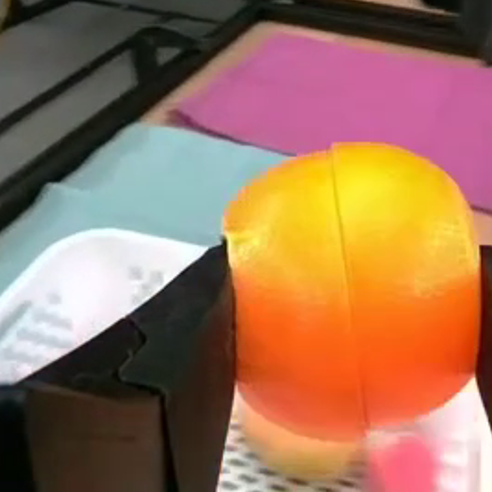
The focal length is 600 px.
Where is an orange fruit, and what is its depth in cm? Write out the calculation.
Location: (347, 225)
Edges: (342, 144), (368, 428)
Span in the image = sqrt((368 - 342)^2 + (428 - 144)^2) = 285 px
True span: about 4.5 cm
Distance from the camera = focal length * true span / span in the image = 600 * 4.5 / 285 = 9.5 cm
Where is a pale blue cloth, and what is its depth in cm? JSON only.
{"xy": [159, 181], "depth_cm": 45.6}
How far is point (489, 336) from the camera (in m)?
0.09
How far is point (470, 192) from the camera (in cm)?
46.0
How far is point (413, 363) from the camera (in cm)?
8.6
